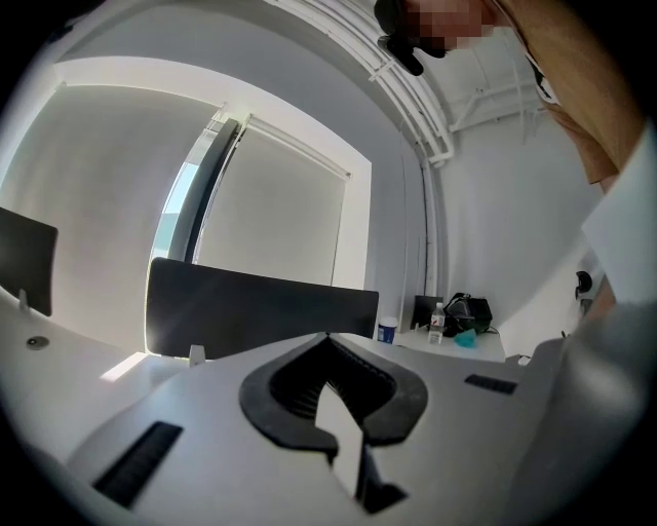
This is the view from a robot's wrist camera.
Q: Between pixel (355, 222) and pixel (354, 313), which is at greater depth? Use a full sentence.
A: Measured from the camera, the farther of pixel (355, 222) and pixel (354, 313) is pixel (355, 222).
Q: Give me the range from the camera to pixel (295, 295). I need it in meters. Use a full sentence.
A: Along the camera's viewing axis, pixel (295, 295) is 0.45 m out.
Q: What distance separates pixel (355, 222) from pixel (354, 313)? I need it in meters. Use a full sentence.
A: The Euclidean distance from pixel (355, 222) to pixel (354, 313) measures 0.52 m.
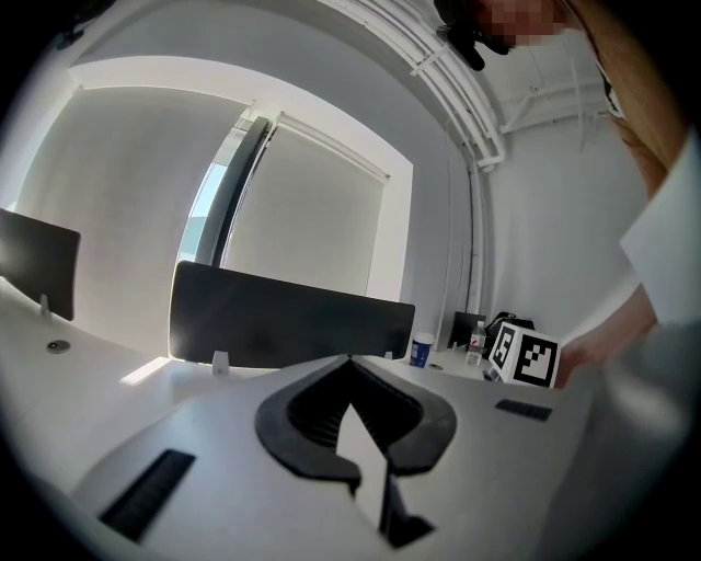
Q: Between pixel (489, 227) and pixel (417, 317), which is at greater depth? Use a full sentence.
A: Measured from the camera, the farther of pixel (489, 227) and pixel (417, 317) is pixel (489, 227).
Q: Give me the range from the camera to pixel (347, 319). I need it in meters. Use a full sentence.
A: Along the camera's viewing axis, pixel (347, 319) is 0.50 m out.
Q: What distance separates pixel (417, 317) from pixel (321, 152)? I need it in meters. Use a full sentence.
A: The Euclidean distance from pixel (417, 317) to pixel (321, 152) measures 1.03 m.
